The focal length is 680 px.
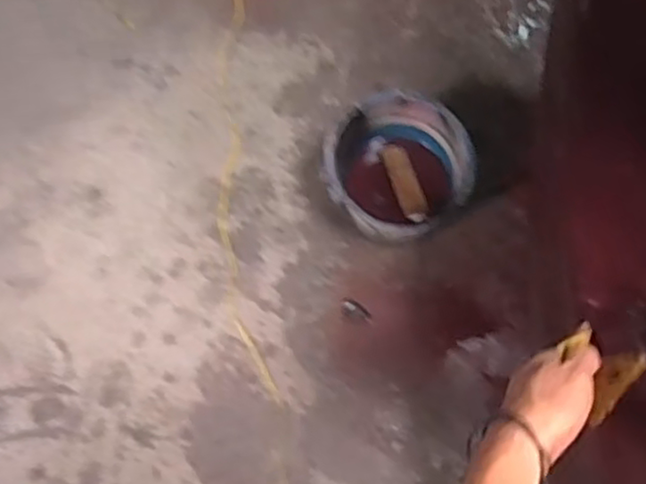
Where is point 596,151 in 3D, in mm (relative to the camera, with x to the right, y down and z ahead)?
(314, -103, 747)

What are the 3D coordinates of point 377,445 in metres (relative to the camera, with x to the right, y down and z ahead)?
(0.103, 0.368, 1.278)

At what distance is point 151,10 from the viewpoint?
151.2 centimetres

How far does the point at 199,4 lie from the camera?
1.511 m

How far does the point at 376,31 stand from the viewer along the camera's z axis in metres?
1.492

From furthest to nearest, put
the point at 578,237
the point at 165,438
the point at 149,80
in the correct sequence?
the point at 149,80 → the point at 165,438 → the point at 578,237

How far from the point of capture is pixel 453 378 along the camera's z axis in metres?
1.302

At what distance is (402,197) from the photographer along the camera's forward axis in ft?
4.335

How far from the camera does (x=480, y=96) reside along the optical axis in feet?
4.757

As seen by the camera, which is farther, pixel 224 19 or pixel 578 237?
pixel 224 19

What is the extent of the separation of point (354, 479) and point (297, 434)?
0.426 ft

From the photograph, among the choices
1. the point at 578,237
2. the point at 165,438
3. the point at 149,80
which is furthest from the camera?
the point at 149,80

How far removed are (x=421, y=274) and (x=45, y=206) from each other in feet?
2.503

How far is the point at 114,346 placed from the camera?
1366mm

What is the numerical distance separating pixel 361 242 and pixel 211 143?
0.376 meters

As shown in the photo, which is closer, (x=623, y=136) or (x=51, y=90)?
(x=623, y=136)

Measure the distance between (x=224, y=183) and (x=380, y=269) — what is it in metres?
0.368

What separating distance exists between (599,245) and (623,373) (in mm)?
190

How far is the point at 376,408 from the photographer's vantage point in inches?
51.17

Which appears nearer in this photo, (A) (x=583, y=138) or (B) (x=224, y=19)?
(A) (x=583, y=138)

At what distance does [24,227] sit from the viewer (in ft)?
4.645

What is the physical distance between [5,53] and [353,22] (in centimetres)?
74.2

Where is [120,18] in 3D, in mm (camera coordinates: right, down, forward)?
(-438, -490, 1511)
